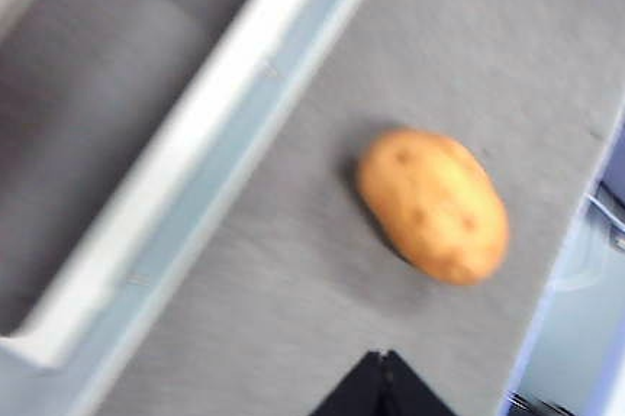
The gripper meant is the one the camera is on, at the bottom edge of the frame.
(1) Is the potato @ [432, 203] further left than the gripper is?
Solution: no
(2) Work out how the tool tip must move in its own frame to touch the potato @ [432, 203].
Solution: right 1.0 inches, down 1.2 inches, forward 8.8 inches
